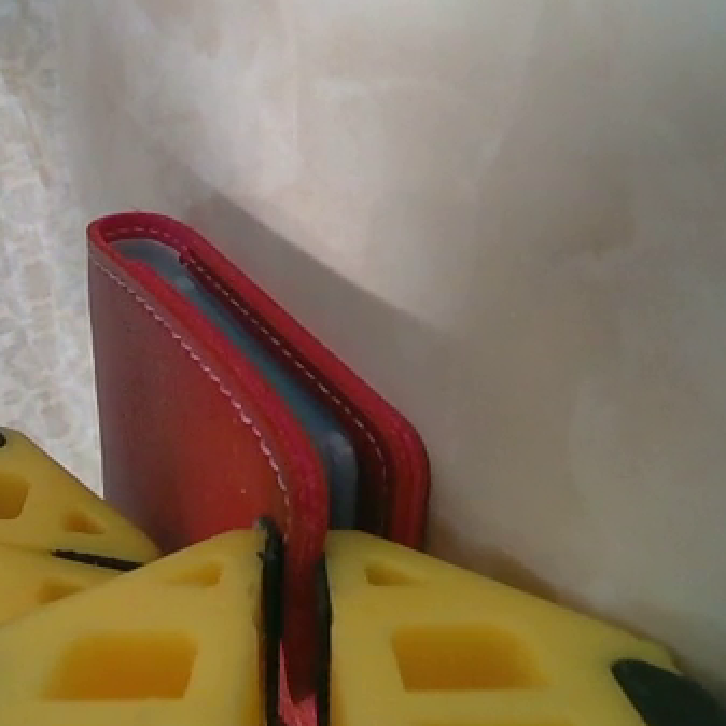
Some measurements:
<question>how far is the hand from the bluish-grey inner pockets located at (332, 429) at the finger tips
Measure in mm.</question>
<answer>Around 16 millimeters to the bluish-grey inner pockets located at (332, 429).</answer>
